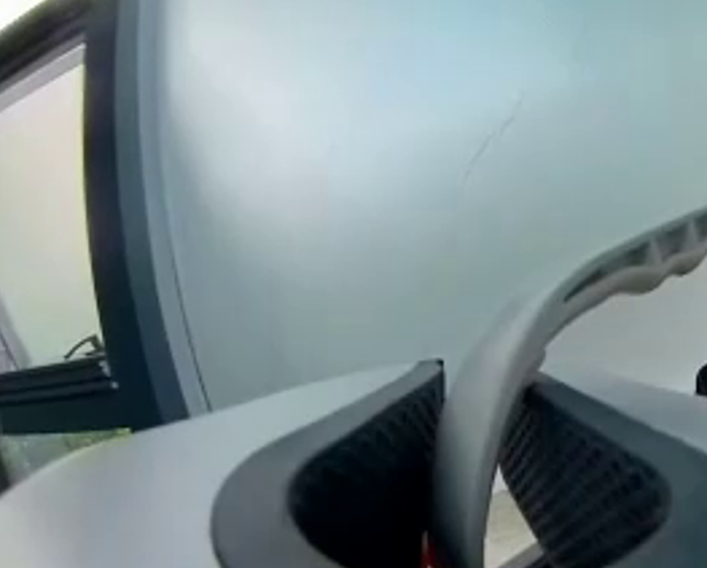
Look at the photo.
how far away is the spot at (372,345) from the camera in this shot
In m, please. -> Around 0.667 metres.
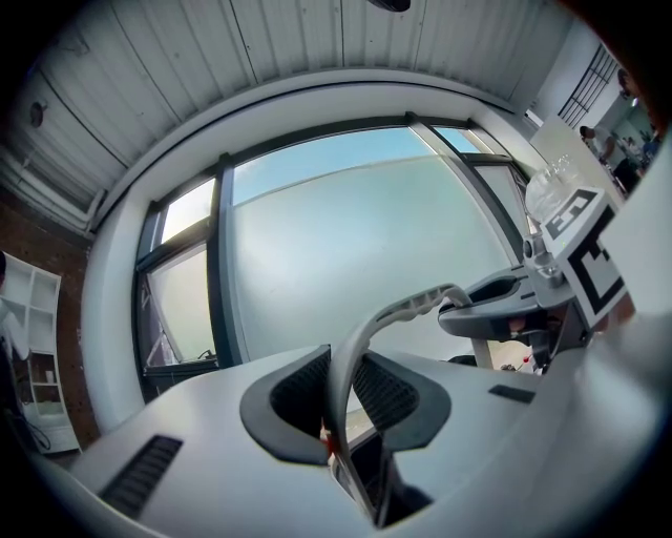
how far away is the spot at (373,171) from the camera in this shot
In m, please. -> Around 0.915 metres.
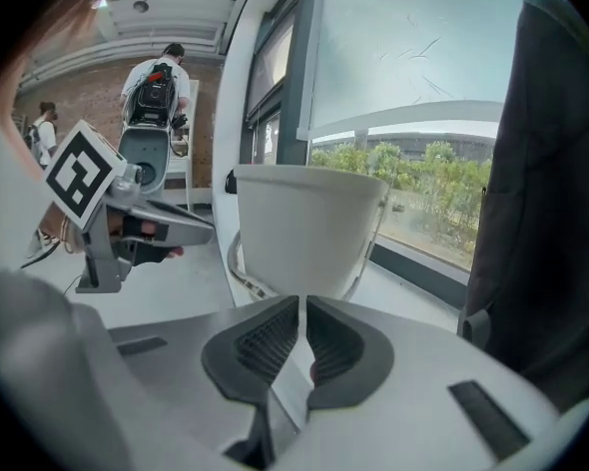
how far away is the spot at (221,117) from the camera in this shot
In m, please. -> Around 1.073 metres.
